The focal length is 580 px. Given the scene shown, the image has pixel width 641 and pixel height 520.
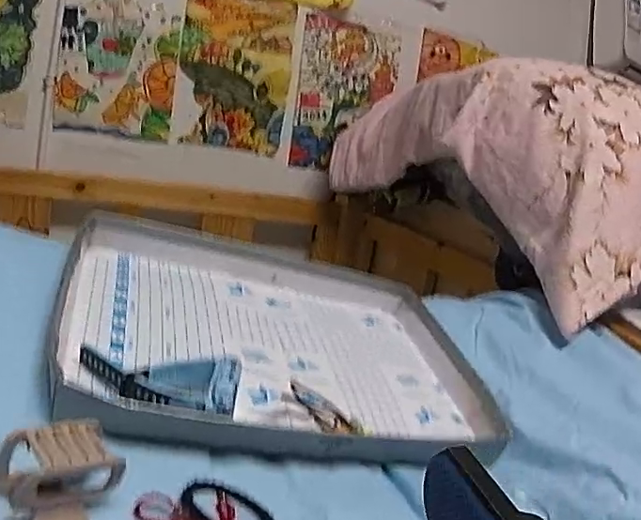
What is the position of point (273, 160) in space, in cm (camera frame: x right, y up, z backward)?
(-10.7, 23.3, -134.0)

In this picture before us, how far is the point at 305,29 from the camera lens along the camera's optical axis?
1287 mm

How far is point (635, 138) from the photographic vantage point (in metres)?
0.726

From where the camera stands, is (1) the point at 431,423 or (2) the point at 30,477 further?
(1) the point at 431,423

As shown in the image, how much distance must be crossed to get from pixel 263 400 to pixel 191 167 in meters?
0.948

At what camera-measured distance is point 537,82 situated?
2.642ft

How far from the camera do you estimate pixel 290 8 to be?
4.137 ft

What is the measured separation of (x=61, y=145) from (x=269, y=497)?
105.2 centimetres

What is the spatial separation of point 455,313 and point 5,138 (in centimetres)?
99.3

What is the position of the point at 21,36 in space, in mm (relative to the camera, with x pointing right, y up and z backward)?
(-615, 496, -1055)

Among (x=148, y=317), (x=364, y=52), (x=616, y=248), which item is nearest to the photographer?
(x=148, y=317)

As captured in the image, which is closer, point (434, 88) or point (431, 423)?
point (431, 423)

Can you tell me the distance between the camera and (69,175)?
1.161 m

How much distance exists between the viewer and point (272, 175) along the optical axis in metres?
1.349

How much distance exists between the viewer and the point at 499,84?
836mm

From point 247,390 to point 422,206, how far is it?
810 millimetres

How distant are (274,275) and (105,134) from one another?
784mm

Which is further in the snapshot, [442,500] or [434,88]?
[434,88]

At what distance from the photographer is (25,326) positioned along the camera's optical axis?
366 mm

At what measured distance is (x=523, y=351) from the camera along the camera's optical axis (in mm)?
582

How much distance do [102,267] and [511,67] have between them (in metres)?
0.685

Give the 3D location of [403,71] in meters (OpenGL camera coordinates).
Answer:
(0.225, 0.470, -1.405)

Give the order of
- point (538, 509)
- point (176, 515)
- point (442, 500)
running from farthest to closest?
point (538, 509), point (176, 515), point (442, 500)
